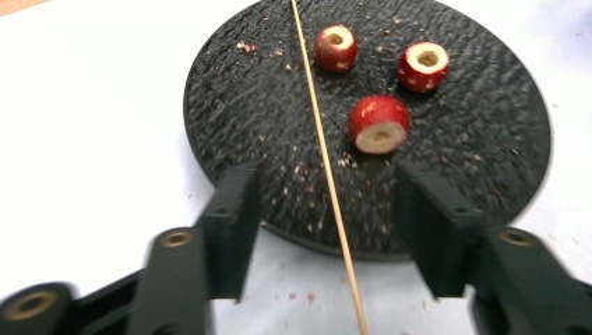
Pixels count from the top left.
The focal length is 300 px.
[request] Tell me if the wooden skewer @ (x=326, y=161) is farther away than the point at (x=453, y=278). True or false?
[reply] true
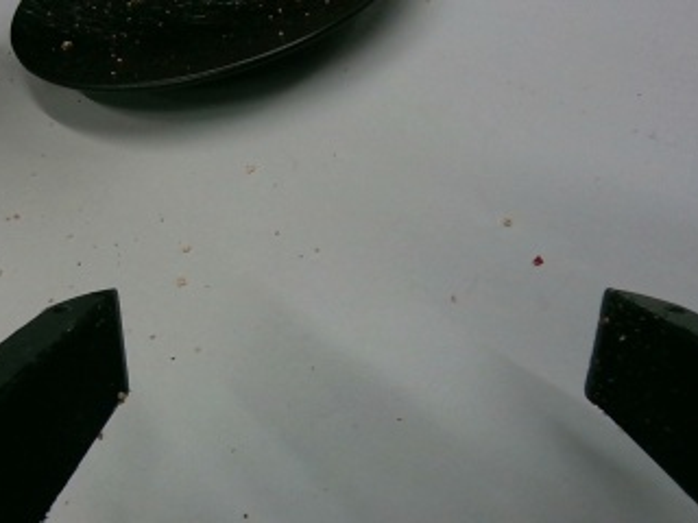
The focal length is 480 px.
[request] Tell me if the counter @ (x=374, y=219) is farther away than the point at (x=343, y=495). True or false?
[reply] true
